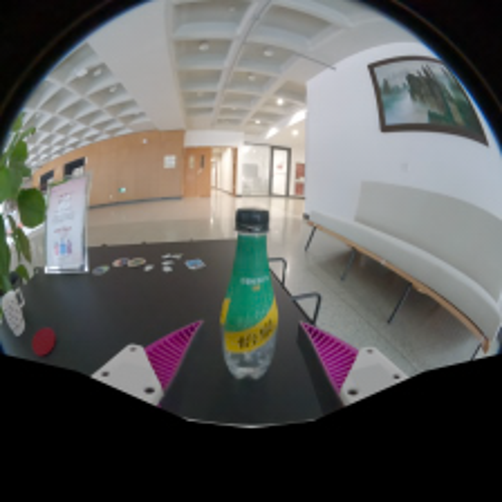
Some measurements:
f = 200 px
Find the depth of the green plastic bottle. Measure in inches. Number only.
7.0
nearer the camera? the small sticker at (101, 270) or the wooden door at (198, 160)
small sticker
